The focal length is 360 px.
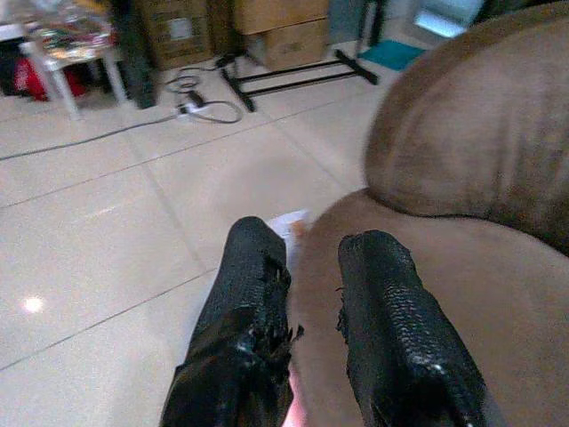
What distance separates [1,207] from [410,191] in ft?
4.050

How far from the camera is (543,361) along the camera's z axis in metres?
0.471

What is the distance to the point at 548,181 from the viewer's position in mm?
577

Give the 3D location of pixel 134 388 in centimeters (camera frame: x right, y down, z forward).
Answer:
(-33.8, 39.7, 80.6)

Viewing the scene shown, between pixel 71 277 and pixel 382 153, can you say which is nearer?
pixel 382 153

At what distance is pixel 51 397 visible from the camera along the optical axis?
2.589 feet

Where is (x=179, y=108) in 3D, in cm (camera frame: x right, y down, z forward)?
(-43.2, -41.2, 146.1)

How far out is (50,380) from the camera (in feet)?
2.661

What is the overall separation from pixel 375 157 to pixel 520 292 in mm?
303

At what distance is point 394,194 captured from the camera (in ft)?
2.089

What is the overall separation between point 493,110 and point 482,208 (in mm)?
179

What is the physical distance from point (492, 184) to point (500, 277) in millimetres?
154

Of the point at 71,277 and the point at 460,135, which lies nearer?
the point at 460,135

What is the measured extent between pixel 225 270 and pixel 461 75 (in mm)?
580

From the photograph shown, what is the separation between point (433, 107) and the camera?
550 mm

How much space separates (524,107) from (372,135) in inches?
8.91

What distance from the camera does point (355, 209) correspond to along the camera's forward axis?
66.2 cm

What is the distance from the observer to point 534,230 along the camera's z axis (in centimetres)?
63.8

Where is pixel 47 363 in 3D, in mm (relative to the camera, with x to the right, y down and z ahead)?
(-553, 354, 835)

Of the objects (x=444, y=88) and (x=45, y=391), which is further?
(x=45, y=391)

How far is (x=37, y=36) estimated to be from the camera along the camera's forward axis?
49.43 inches
